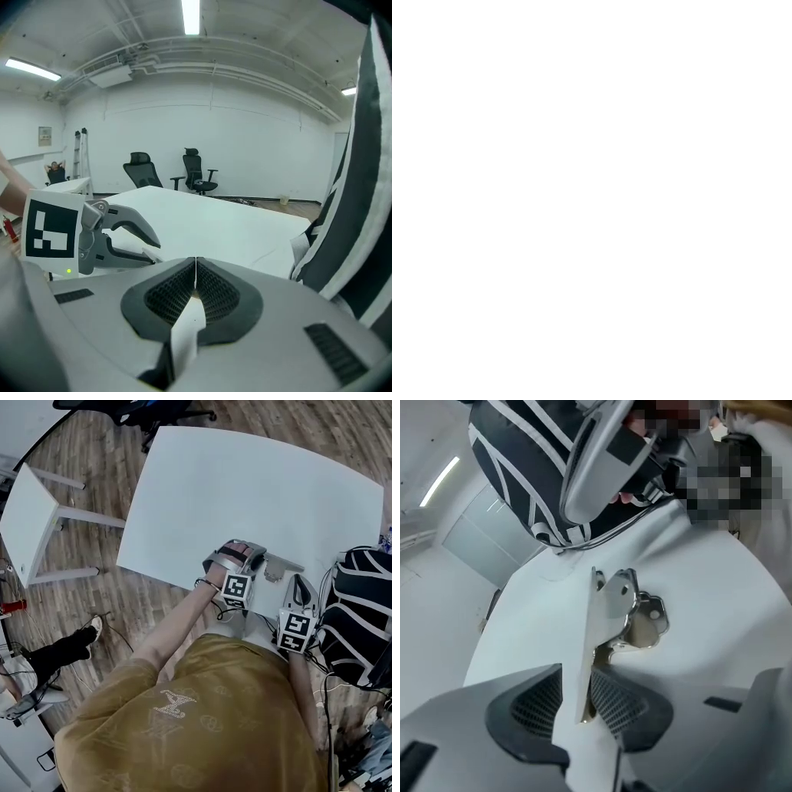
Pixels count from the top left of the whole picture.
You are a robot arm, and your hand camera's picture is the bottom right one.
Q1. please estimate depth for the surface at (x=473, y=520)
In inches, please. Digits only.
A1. 96

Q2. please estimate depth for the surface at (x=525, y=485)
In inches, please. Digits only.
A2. 6

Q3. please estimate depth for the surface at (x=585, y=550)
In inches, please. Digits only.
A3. 10

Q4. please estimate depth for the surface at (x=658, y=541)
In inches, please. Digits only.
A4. 7

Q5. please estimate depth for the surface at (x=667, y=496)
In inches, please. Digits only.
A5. 8

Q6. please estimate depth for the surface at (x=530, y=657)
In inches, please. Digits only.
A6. 6

